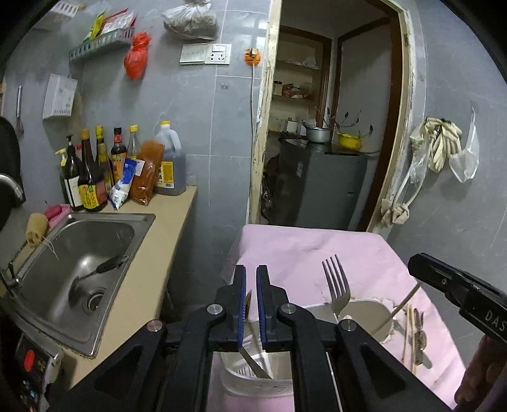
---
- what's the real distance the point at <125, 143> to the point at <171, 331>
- That's roughly 29.6 inches.
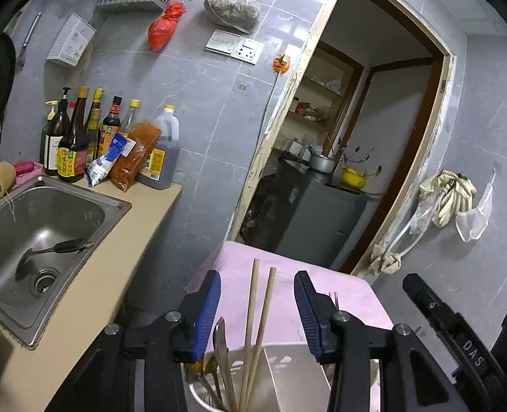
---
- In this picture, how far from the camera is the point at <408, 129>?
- Estimated at 40.8 inches.
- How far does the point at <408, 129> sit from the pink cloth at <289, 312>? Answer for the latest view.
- Looks like 52.9 inches.
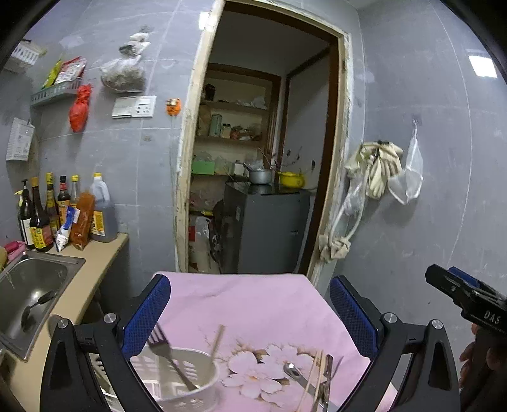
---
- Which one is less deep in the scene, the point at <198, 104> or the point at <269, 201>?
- The point at <198, 104> is closer to the camera.
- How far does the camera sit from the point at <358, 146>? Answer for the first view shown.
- Its depth is about 46.1 inches.
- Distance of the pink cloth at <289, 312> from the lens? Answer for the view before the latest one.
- Close to 13.7 inches.
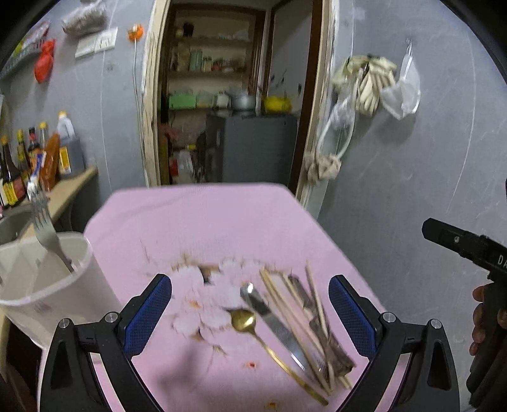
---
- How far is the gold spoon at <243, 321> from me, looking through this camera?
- It's about 7.8 inches away.
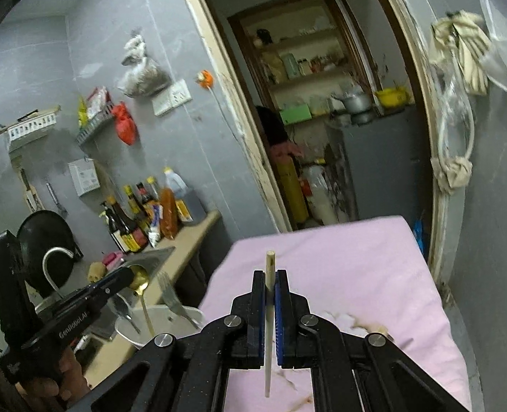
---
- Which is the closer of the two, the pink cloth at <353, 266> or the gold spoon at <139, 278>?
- The gold spoon is in front.
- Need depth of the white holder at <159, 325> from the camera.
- The depth is 11.8 inches.
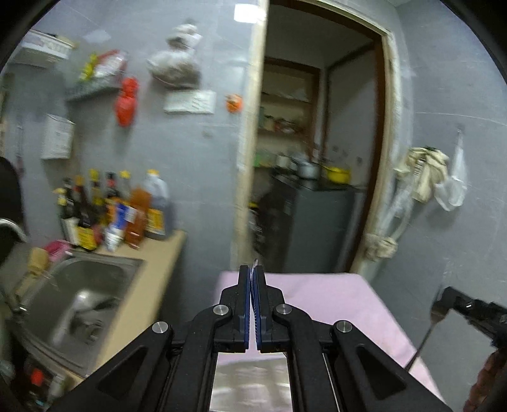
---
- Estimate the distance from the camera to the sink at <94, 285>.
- Somewhere near 19.5 inches.
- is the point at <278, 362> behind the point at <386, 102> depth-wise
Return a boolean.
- false
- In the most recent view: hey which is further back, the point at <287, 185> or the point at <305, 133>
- That's the point at <305, 133>.
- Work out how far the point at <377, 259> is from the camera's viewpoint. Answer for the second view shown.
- Around 32.9 inches.
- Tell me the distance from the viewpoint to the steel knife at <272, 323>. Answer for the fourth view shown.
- About 7.9 inches.
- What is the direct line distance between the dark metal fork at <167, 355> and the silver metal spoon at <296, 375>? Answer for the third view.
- Just about 8.9 inches.
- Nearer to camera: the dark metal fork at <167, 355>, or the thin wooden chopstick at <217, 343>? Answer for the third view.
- The dark metal fork, by the look of it.
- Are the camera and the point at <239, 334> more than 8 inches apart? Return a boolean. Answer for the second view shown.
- true
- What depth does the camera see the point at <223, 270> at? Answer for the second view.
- 15.6 inches from the camera.
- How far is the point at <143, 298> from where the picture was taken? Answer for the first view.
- The point at <143, 298> sits about 11.0 inches away.
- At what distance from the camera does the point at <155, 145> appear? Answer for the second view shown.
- Approximately 21.6 inches.
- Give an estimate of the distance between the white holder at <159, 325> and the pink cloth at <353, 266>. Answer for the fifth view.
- ~14.6 inches
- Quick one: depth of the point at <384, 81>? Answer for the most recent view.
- Its depth is about 25.3 inches.
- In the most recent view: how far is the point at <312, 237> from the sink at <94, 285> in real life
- Just about 49.1 inches.
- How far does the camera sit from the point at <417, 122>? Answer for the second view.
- It's about 31.3 inches away.
